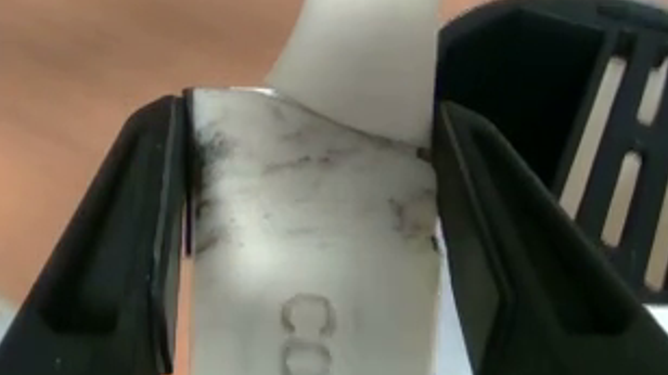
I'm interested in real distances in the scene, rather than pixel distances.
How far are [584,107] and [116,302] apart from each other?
0.23 meters

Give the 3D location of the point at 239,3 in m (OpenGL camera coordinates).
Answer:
(-0.086, 0.166, -0.629)

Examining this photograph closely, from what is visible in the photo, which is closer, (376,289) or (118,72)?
(376,289)

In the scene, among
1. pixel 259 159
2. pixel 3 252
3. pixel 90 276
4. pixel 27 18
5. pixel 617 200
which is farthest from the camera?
pixel 27 18

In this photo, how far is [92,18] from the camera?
614 mm

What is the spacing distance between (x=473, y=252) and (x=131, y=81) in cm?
50.5

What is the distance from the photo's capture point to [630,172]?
0.27 meters

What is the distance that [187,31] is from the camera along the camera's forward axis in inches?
23.84

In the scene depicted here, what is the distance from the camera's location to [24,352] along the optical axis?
79 millimetres

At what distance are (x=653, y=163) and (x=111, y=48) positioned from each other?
1.503 ft

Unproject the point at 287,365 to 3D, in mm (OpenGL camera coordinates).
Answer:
(-9, -31, -127)

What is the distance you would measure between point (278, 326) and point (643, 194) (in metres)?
0.18

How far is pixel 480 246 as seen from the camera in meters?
0.10

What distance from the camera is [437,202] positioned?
0.423ft

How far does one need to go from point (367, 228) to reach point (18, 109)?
0.50m

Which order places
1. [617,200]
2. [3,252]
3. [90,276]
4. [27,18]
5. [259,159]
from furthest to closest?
1. [27,18]
2. [3,252]
3. [617,200]
4. [259,159]
5. [90,276]

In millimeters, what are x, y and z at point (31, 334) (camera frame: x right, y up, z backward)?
(-35, -17, -81)

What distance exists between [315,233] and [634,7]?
0.23 m

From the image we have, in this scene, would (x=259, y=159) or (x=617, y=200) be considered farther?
(x=617, y=200)

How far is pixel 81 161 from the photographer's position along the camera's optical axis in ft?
1.69

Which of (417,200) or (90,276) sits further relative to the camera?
(417,200)

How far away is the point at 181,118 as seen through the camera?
126 millimetres

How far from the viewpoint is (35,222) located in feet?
1.58
